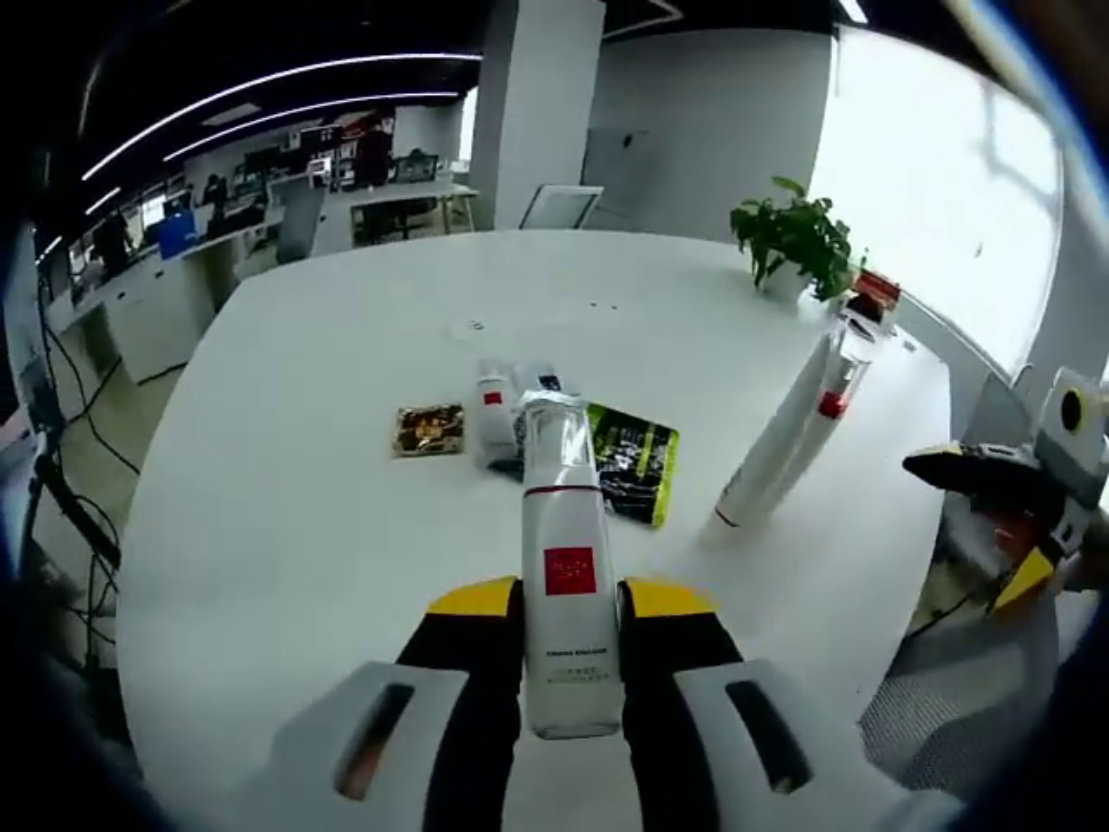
<question>Is the dark green packet at <633, 460> nearer to the camera than the potted plant, or the other way round?</question>
<answer>the dark green packet</answer>
<question>Quick check: width of the red label, in cm?</question>
<answer>approx. 1.4 centimetres</answer>
<question>Please identify which of the small brown packet at <427, 427> and the red label is nearest the camera.</question>
<answer>the red label</answer>
